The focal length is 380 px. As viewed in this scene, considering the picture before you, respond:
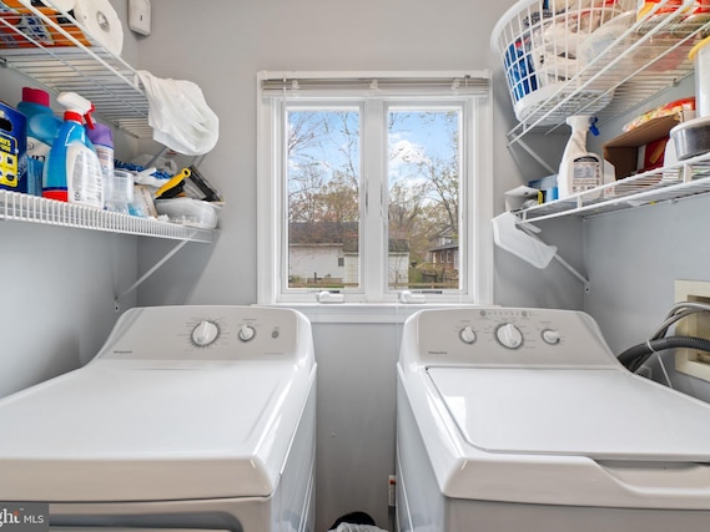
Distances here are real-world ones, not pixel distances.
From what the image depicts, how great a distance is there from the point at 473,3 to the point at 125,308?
1.99 meters

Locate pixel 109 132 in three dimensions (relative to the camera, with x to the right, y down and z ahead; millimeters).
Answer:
(-676, -367, 1072)

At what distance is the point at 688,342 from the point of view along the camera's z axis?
41.5 inches

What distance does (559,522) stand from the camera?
586mm

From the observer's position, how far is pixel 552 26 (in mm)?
1134

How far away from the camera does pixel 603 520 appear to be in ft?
1.91

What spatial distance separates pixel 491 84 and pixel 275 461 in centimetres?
164

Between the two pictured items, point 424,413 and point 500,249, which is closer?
point 424,413

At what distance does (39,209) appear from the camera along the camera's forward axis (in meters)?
0.79

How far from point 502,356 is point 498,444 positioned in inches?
23.0

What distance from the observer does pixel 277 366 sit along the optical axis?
3.91 ft

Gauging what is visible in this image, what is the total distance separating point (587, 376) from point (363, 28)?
1599mm

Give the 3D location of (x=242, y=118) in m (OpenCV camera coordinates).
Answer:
(-0.49, -0.65, 1.70)

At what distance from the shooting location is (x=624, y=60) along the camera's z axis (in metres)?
1.05

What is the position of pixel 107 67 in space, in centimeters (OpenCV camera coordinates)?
(-68, -54, 107)

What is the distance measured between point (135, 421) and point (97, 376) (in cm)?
43

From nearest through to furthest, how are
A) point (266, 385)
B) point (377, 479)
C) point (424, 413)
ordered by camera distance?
1. point (424, 413)
2. point (266, 385)
3. point (377, 479)

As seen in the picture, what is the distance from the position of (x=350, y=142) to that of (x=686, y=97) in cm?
121

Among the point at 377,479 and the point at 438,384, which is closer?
the point at 438,384

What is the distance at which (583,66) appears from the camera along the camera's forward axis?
42.6 inches

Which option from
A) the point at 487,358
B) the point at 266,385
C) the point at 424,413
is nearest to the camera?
the point at 424,413

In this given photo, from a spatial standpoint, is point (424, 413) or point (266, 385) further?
point (266, 385)

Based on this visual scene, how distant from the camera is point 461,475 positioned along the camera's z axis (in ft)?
1.97
